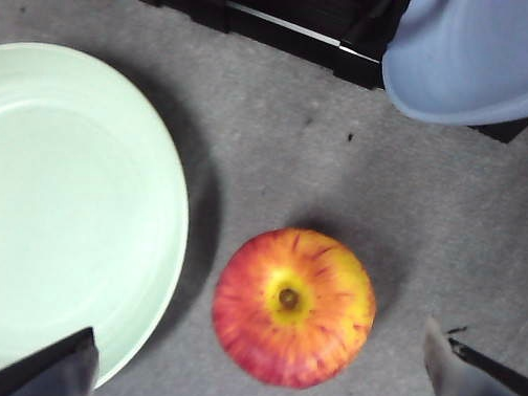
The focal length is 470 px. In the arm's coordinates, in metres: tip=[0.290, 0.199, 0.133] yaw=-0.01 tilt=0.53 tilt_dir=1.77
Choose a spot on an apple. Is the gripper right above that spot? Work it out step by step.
Apple: pixel (293, 299)
Spot straight below the gripper: (282, 335)
Offset right in the picture ≈ 0.004 m
Offset up in the picture ≈ 0.015 m
Picture right, in the arm's axes = (cos(yaw), sin(yaw)) = (cos(-0.01), sin(-0.01)) = (1.000, -0.010)
Picture up, in the arm's axes = (-sin(yaw), cos(yaw)) = (0.010, 1.000)
Move = offset right * picture right + offset up * picture up = 0.004 * (1.000, -0.010) + 0.015 * (0.010, 1.000) = (0.004, 0.015) m
Target = tip + move = (0.290, 0.199) + (0.004, 0.015) = (0.294, 0.214) m
Distance to move = sqrt(0.004^2 + 0.015^2) = 0.016 m
Lined up (within 0.02 m)? 0.016 < 0.02, so yes
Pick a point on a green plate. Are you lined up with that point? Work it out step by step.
Green plate: pixel (56, 199)
Spot straight below the gripper: (282, 335)
Offset right in the picture ≈ -0.137 m
Offset up in the picture ≈ 0.075 m
Picture right, in the arm's axes = (cos(yaw), sin(yaw)) = (cos(-0.01), sin(-0.01)) = (1.000, -0.010)
Picture up, in the arm's axes = (-sin(yaw), cos(yaw)) = (0.010, 1.000)
Move = offset right * picture right + offset up * picture up = -0.137 * (1.000, -0.010) + 0.075 * (0.010, 1.000) = (-0.136, 0.076) m
Target = tip + move = (0.290, 0.199) + (-0.136, 0.076) = (0.154, 0.275) m
Distance to move = sqrt((-0.136)^2 + 0.076^2) = 0.156 m
Lined up (within 0.02 m)? 0.156 >= 0.02, so no
